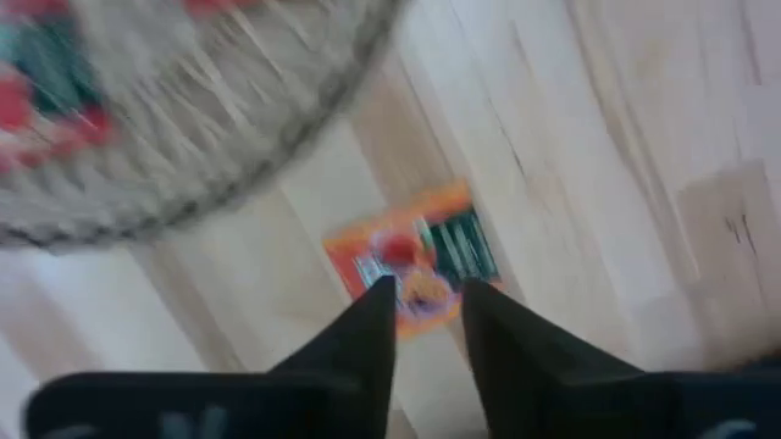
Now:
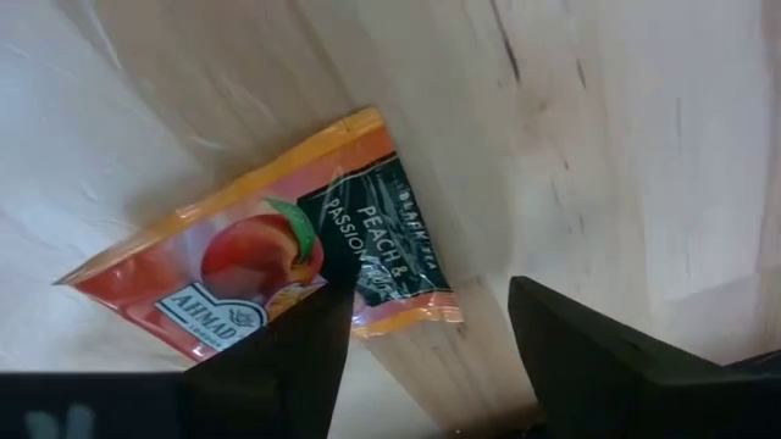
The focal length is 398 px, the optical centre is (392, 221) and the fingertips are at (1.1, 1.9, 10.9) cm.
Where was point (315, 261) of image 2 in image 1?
[431, 257]
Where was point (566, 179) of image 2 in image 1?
[551, 221]
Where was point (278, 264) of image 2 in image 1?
[413, 252]
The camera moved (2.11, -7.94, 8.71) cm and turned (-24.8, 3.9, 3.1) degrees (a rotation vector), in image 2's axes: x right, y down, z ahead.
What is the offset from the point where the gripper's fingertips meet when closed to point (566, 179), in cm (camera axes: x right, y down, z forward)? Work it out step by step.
In image 1: (551, 221)
Lens distortion: small
Corrected for the turn = (551, 221) rotated by (24.8, -3.9, -3.1) degrees = (530, 31)
Shift in y = 31 - 179 = -148 px
Pixels from centre = 31 - 221 = -190 px
Depth = (focal length * move down - pixels from centre * move ahead) / shift = (398 * (-7.94) - (-190) * 8.71) / (-148) = (-3160.12 - (-1654.9)) / (-148) = -1505.22 / (-148) = 10.2 cm
Right of the camera = (x - centre x) * depth / focal length = (566 - 392) * 10.2 / 398 = 4.5 cm
Down from the camera = (y - centre y) * depth / focal length = (179 - 221) * 10.2 / 398 = -1.1 cm
Offset = (right, down, depth) - fingertips = (4.5, -1.1, 10.2) - (1.1, 1.9, 10.9) = (3.4, -3.0, -0.7) cm
Between the fingers? no
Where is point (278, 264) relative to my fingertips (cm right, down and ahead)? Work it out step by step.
In image 1: (413, 252)
Lens distortion: small
Corrected for the turn = (413, 252) rotated by (24.8, -3.9, -3.1) degrees = (383, 73)
Shift in y = 73 - 264 = -191 px
Pixels from centre = 73 - 221 = -148 px
Depth = (focal length * move down - pixels from centre * move ahead) / shift = (398 * (-7.94) - (-148) * 8.71) / (-191) = (-3160.12 - (-1289.08)) / (-191) = -1871.04 / (-191) = 9.8 cm
Right of the camera = (x - centre x) * depth / focal length = (278 - 392) * 9.8 / 398 = -2.8 cm
Down from the camera = (y - centre y) * depth / focal length = (264 - 221) * 9.8 / 398 = 1.1 cm
Offset = (right, down, depth) - fingertips = (-2.8, 1.1, 9.8) - (1.1, 1.9, 10.9) = (-3.9, -0.8, -1.1) cm
Between the fingers? maybe
